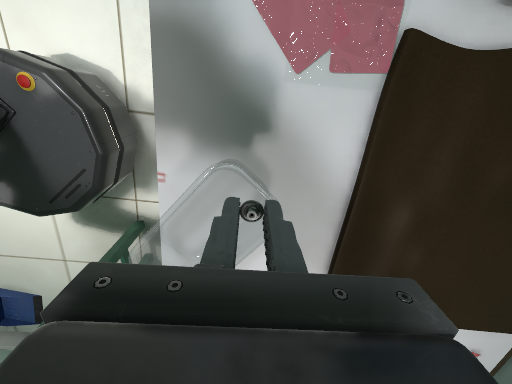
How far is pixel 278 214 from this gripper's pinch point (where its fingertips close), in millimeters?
29

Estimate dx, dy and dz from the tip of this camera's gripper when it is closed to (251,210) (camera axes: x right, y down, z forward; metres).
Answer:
(0.000, -0.001, -0.008)

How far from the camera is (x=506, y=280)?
31.7cm

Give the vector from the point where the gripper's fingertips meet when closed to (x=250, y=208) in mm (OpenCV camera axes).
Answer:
(-1, -2, -5)

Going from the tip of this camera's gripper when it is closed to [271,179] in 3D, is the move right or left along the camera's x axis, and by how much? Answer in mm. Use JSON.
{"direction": "right", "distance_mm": 21}

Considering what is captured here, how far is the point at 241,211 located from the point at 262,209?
15 mm

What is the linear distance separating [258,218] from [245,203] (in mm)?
16

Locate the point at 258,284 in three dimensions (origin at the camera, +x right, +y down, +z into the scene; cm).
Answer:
(0.1, 2.9, 6.9)

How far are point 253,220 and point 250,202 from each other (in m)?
0.015

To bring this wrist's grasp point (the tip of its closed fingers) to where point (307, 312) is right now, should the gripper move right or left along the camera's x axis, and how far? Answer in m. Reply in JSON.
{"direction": "right", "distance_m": 0.017}

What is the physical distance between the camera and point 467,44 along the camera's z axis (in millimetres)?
211

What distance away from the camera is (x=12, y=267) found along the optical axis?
3.889 feet

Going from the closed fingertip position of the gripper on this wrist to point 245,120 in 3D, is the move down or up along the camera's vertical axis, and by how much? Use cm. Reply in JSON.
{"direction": "up", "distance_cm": 8.9}

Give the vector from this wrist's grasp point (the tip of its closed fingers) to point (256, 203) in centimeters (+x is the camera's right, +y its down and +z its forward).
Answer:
(0.3, -0.5, -0.5)

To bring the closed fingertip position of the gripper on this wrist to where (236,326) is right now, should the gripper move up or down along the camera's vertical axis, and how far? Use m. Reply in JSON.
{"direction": "down", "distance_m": 0.022}

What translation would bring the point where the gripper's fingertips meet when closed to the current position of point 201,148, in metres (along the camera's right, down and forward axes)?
(-0.057, -0.061, 0.080)

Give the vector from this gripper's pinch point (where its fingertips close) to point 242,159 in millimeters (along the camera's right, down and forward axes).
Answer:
(-12, -50, 86)

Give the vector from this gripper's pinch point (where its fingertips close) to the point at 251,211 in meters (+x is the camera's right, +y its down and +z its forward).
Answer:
(0.000, 0.000, -0.009)

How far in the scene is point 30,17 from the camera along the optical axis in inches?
30.28

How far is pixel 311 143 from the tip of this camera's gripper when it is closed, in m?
0.123
